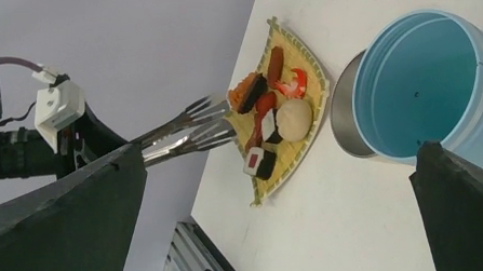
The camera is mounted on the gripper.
TCP to the cylinder at column 482, row 95 along tool axis:
0.093 m.
gripper lateral delta to the cylinder at column 482, row 95:
Right 0.117 m.
